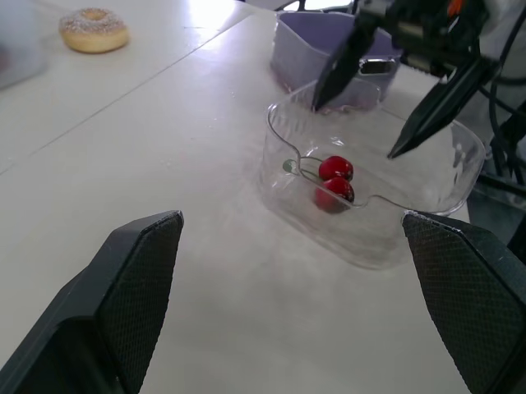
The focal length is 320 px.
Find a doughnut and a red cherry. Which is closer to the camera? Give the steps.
Doughnut: pixel (90, 30), depth ≈ 41.0 cm
Red cherry: pixel (334, 166), depth ≈ 29.4 cm
Compare the depths: 29.4 < 41.0
Closer to the camera: red cherry
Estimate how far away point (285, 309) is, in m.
0.21
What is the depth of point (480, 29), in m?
0.20
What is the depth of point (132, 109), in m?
0.35
